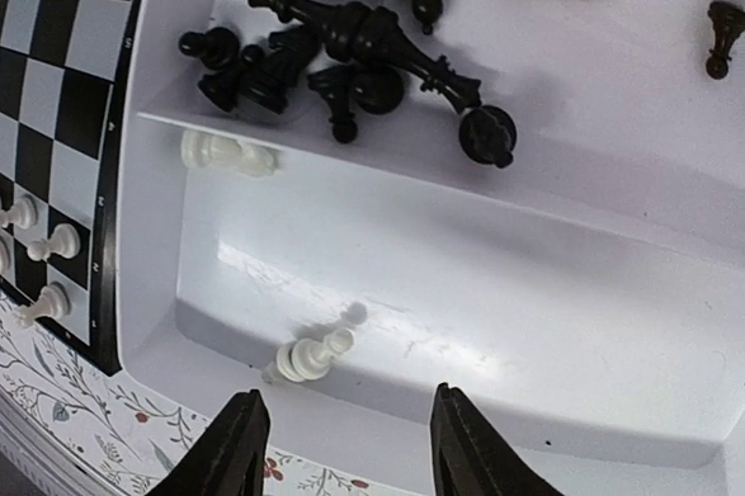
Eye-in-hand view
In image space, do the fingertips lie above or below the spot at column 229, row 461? above
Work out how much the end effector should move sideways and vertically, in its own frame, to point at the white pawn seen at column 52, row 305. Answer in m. left by 0.139 metres / down by 0.036 metres
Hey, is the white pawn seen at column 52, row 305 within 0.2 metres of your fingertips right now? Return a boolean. true
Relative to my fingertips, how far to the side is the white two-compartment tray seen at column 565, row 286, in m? right by 0.073 metres
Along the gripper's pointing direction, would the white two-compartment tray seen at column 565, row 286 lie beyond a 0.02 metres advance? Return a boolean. true
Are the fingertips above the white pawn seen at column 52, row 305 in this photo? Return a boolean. false
